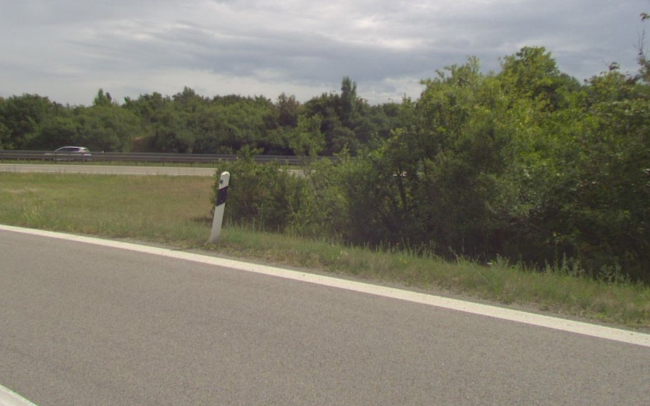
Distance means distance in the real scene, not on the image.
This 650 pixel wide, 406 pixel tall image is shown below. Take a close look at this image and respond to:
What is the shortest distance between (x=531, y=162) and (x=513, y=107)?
2648mm

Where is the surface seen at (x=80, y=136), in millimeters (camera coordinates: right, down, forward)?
(-25205, -6570, 60769)

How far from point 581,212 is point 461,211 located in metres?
3.00

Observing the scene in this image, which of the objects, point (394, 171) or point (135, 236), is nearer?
point (135, 236)

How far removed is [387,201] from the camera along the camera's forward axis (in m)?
14.5

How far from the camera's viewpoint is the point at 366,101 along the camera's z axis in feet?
221

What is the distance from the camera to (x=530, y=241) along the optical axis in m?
11.0

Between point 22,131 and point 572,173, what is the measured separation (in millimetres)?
63270

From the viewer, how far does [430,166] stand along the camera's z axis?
1450 cm

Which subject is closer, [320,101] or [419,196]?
[419,196]

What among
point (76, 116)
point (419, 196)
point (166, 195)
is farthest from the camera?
point (76, 116)

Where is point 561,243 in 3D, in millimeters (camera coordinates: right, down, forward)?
(3923, 630, 10735)

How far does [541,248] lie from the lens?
11414 mm

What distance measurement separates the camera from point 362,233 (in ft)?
49.2

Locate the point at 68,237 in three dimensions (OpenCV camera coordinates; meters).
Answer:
(-4.12, 0.55, 9.61)

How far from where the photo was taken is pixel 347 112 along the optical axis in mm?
65473

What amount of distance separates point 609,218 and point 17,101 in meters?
67.0

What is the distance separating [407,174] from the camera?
48.5 ft

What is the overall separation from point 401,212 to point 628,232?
5290 millimetres

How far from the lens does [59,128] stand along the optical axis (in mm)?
60928

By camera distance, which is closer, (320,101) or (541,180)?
(541,180)

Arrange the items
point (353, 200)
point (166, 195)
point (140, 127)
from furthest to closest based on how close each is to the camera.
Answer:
point (140, 127) > point (166, 195) > point (353, 200)

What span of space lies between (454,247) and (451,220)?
0.67 meters
